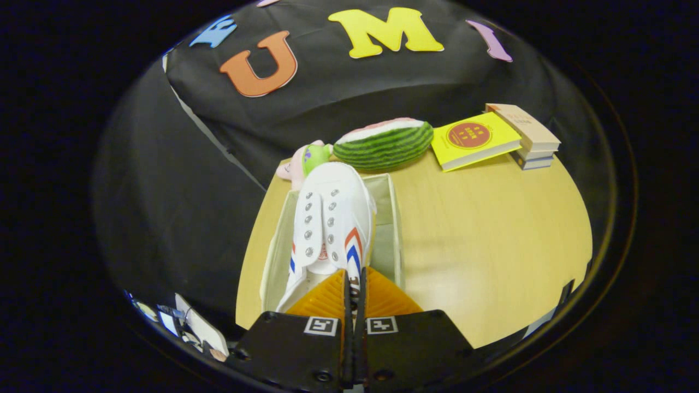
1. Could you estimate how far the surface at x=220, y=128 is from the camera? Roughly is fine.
57 cm
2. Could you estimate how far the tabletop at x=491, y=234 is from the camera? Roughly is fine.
30 cm
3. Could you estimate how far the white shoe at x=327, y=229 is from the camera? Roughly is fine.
15 cm
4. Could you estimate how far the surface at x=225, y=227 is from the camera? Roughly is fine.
67 cm
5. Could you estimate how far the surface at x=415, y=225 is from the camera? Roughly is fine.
37 cm
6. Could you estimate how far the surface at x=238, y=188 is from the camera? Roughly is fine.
77 cm
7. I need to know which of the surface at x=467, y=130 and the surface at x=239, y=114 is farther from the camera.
the surface at x=239, y=114
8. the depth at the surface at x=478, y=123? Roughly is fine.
41 cm
